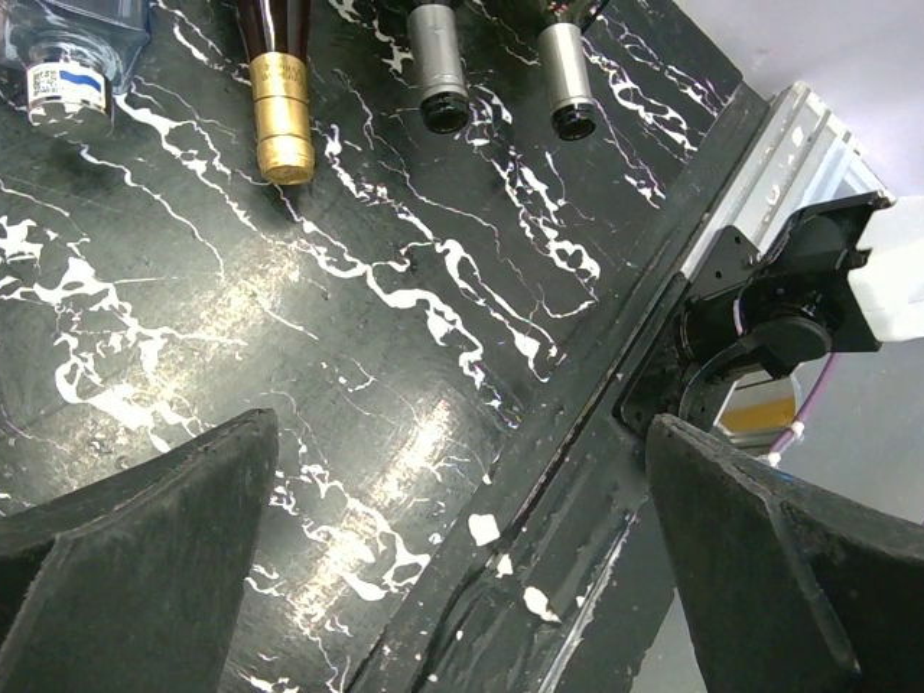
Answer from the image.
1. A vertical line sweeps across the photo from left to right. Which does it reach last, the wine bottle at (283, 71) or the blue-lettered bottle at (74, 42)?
the wine bottle
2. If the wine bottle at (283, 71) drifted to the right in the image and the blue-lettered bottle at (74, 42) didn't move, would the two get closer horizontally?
no
